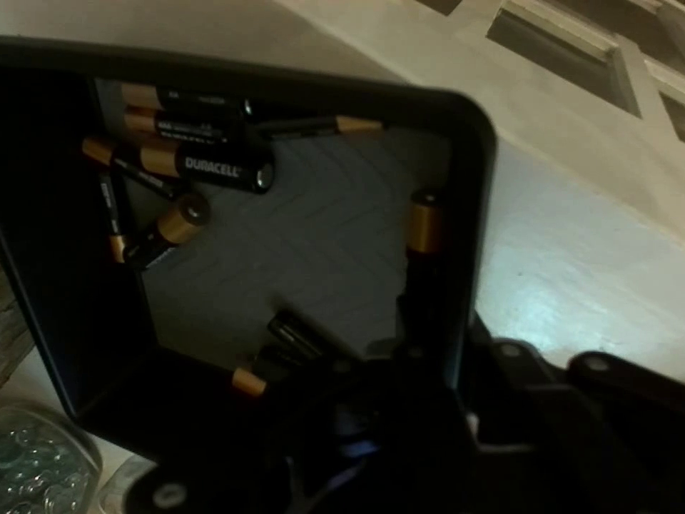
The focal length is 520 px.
### Guess how far the point at (537,131) is from the lens.
175 mm

### Depth reading at the black square tray at (203,65)?
126 mm

### camera to the point at (89,457) distance pls
385 mm

### What is the depth value of the point at (599,422)?
95 mm

### distance from camera to the point at (534,361)?
126 mm

### How far back from the lens is the point at (262,320)?
223 mm

### please estimate depth for the point at (34,288)
203 mm

### What is the direct line distance between the black square tray at (203,65) and the point at (537,131)?
110 mm

